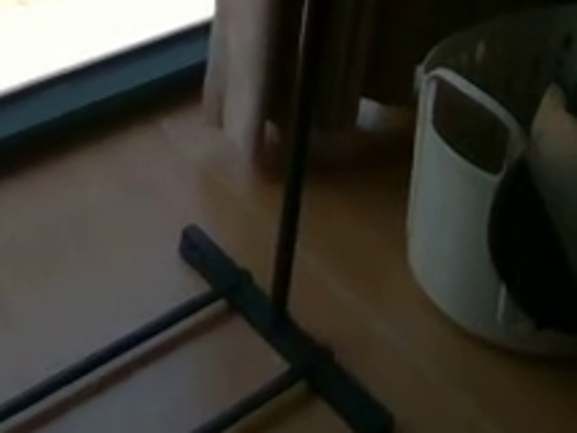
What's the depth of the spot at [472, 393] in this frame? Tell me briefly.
I'd say 4.2 ft.

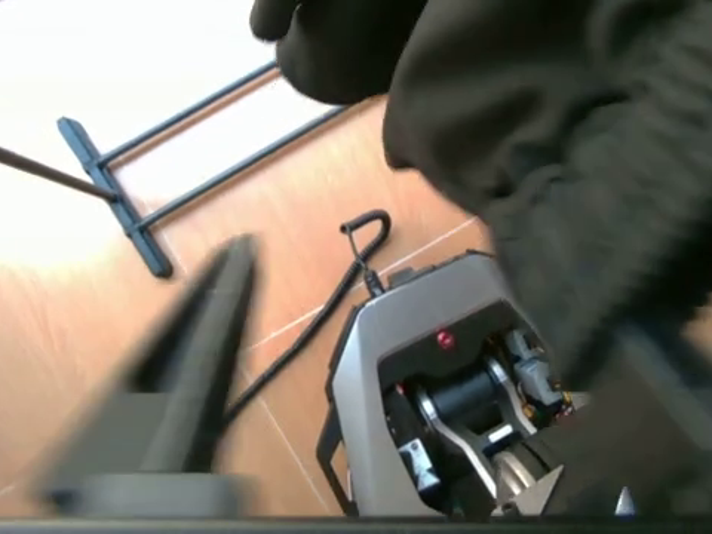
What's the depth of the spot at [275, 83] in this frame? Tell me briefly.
I'd say 3.8 ft.

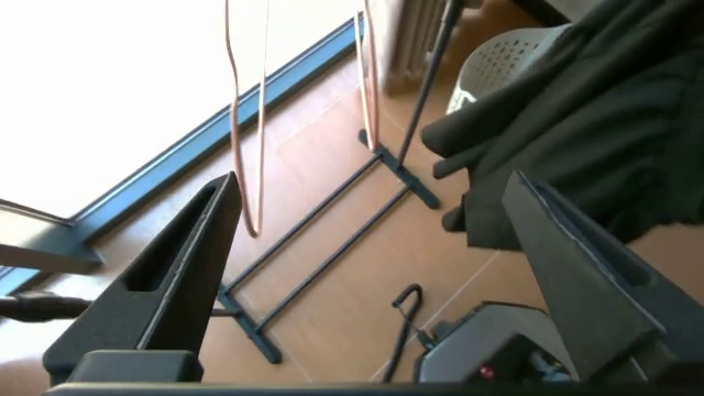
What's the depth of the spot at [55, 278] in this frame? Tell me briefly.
I'd say 4.3 ft.

